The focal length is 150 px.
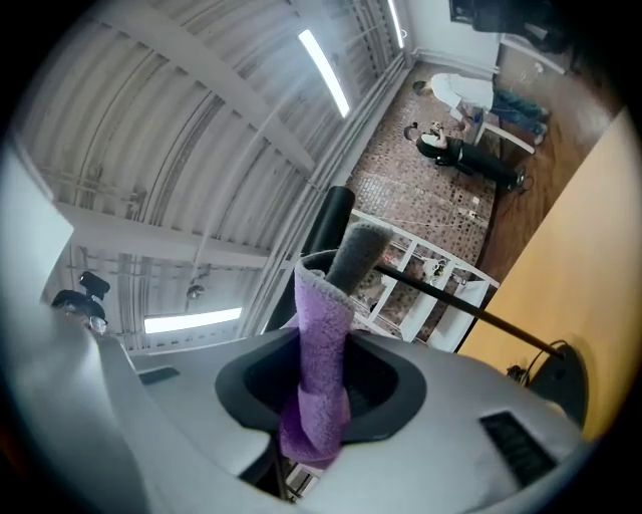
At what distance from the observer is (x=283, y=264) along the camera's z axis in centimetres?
258.3

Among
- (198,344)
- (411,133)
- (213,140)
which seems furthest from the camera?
(198,344)

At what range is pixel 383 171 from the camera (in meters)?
2.16

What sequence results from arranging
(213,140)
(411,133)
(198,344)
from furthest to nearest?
(198,344) → (411,133) → (213,140)

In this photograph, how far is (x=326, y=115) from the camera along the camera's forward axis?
2.04 meters

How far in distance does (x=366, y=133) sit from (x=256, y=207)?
2363 millimetres

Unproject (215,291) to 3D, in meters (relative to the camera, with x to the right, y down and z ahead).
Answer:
(-1.639, 0.612, 2.010)

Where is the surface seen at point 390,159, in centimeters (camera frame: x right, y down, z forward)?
(113.4, -152.2, 212.4)

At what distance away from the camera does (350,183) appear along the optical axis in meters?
2.40

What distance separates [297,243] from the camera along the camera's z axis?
2.69 meters

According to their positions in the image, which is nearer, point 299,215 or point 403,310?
point 403,310

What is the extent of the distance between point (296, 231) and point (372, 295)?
1.50 metres

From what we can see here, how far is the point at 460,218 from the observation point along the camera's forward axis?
1603mm

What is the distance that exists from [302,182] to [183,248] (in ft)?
6.73

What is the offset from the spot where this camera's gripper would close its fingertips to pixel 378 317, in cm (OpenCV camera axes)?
(78.8, 84.7, 179.1)

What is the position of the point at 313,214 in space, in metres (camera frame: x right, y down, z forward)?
(-0.142, -0.663, 2.610)

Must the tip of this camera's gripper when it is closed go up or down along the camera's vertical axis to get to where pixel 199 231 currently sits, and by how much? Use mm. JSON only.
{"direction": "up", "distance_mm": 299}

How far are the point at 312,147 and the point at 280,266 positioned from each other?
2090mm

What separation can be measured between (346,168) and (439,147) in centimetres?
148.8

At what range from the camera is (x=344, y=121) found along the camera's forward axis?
90.75 inches

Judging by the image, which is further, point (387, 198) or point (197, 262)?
point (387, 198)

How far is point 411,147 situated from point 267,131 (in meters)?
2.21

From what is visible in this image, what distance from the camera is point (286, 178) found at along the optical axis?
7.192 feet

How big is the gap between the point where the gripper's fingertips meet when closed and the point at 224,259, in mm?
1889

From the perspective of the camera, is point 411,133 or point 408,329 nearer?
point 408,329

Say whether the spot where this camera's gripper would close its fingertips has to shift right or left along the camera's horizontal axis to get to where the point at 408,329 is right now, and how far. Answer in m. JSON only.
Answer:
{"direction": "right", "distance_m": 0.895}

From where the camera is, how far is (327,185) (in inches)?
99.19
